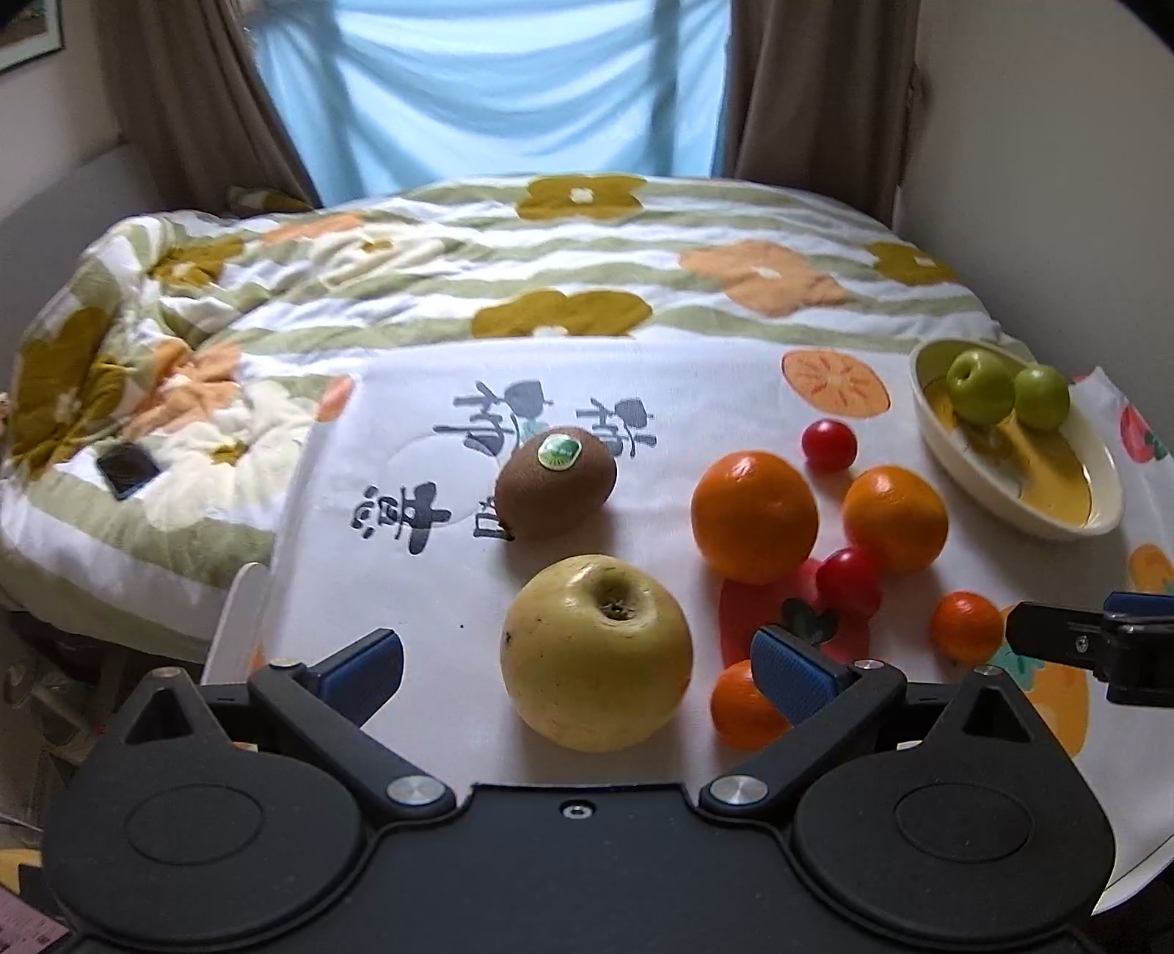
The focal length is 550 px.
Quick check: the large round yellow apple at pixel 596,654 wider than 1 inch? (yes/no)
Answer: Yes
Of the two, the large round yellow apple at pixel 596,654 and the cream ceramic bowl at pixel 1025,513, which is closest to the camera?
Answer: The large round yellow apple
